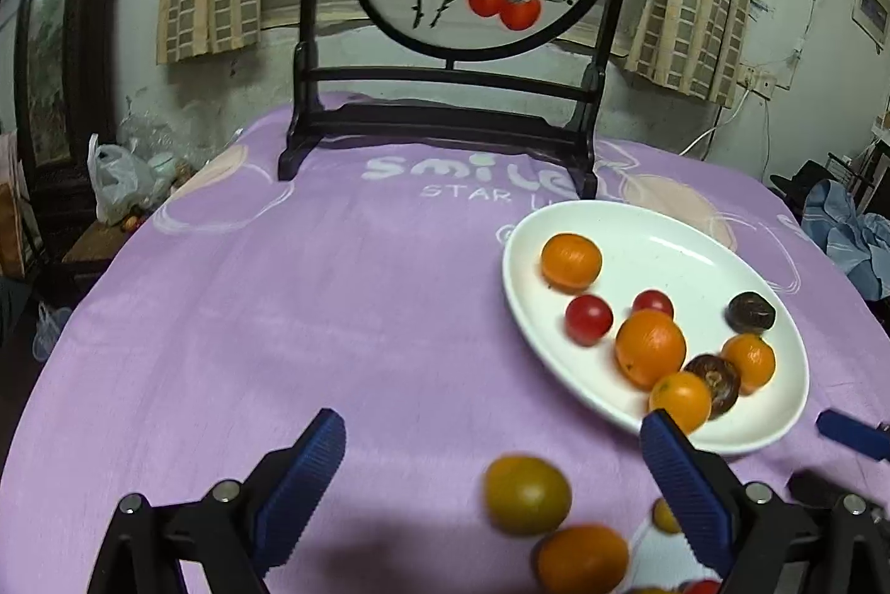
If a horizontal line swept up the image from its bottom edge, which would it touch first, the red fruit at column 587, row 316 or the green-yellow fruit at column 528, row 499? the green-yellow fruit
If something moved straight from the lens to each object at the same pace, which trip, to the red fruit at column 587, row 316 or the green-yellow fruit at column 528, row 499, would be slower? the red fruit
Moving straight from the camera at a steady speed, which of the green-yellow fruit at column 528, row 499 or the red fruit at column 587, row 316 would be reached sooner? the green-yellow fruit
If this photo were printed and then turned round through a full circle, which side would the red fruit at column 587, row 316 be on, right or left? right
